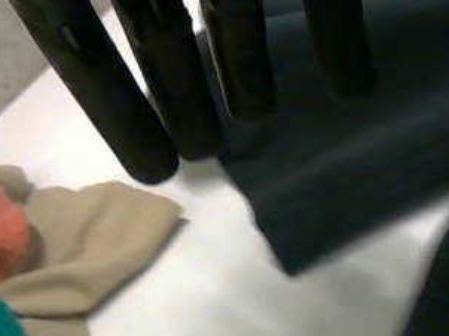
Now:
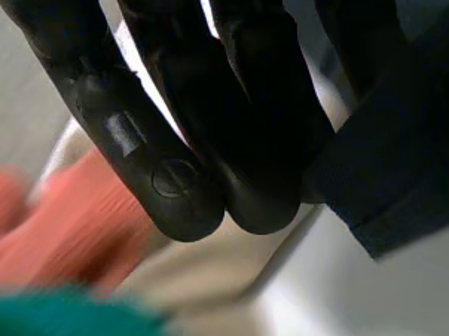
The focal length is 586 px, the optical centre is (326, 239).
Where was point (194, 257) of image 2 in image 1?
[48, 282]
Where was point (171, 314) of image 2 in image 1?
[20, 319]
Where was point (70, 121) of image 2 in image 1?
out of view
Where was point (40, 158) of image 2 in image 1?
out of view
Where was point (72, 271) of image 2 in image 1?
out of view
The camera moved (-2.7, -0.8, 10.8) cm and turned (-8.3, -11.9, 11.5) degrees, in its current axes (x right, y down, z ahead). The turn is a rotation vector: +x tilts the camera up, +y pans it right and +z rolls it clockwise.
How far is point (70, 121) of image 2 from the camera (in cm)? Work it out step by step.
In image 1: out of view, so can't triangulate
Depth by eye ~ 54.9 cm
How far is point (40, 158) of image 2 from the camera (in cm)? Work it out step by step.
In image 1: out of view, so can't triangulate
Depth by eye ~ 54.8 cm
